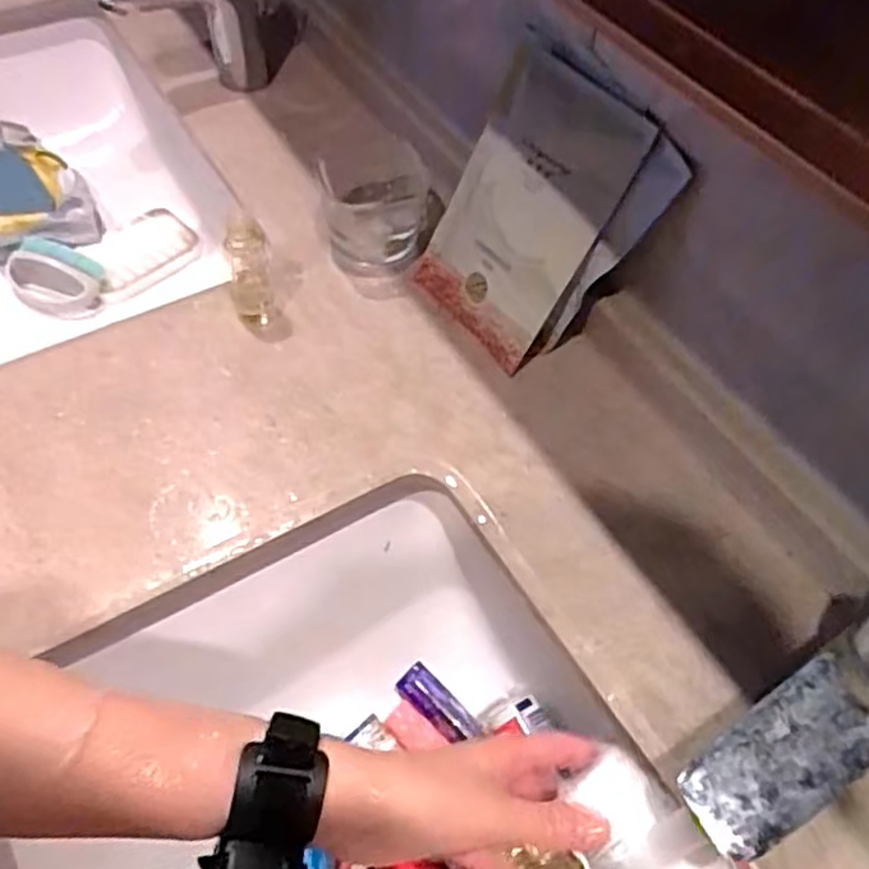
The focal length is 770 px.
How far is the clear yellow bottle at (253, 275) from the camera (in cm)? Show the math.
Opposite edges: (235, 210), (269, 342)
Physical size ≈ 9.8 cm
Size in pixels = √((269 - 235)² + (342 - 210)²) = 136 px
Distance = focal length × physical size / size in pixels = 770 × 9.8 / 136 = 55.5 cm
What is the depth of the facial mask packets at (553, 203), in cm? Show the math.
Opposite edges: (624, 89), (443, 309)
Physical size ≈ 20.0 cm
Size in pixels = √((624 - 443)² + (309 - 89)²) = 285 px
Distance = focal length × physical size / size in pixels = 770 × 20.0 / 285 = 54.0 cm
